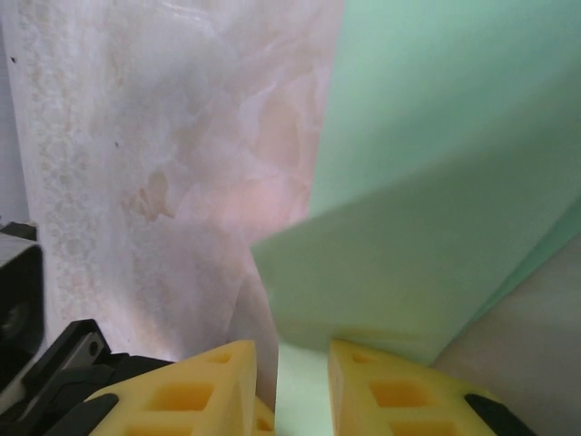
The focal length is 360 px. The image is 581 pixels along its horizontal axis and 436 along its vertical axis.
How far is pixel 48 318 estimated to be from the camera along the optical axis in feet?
1.750

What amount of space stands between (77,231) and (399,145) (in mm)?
341

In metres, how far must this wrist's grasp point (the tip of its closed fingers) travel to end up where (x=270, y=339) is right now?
0.041

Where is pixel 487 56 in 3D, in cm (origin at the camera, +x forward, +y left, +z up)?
(6.7, -3.8, 3.1)

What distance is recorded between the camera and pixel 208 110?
145 mm

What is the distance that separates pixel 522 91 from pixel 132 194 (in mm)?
208

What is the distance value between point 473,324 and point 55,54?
389mm

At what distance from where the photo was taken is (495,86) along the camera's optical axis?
0.067m

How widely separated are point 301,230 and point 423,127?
0.047m

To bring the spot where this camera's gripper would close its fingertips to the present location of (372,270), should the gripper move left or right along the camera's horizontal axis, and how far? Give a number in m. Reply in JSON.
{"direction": "right", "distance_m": 0.020}

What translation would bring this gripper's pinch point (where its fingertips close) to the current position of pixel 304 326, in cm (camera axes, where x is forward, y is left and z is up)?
(1.8, -0.4, 0.3)

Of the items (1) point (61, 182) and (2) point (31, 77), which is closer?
(1) point (61, 182)

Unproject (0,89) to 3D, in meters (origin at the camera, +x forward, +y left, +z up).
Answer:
(0.564, 0.463, 0.211)

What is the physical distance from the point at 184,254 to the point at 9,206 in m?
0.564

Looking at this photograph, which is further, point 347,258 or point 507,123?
point 347,258

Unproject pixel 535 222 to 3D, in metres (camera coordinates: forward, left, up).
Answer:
(0.065, -0.045, 0.000)

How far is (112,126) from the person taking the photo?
0.759 feet

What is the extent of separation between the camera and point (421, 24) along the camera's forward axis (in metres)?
0.076

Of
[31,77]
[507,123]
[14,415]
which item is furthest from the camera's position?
[31,77]

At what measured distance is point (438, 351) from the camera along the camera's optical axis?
0.270 feet

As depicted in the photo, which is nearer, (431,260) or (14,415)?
(431,260)

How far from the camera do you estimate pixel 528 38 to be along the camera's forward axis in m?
0.063

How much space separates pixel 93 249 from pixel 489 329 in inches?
12.20

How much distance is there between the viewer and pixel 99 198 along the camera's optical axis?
270mm

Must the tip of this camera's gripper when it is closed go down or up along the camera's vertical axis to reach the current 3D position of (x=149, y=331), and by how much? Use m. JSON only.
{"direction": "down", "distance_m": 0.034}

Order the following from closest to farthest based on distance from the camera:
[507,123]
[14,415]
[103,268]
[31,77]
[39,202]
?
[507,123] < [14,415] < [103,268] < [31,77] < [39,202]

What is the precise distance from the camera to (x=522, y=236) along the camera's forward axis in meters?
0.067
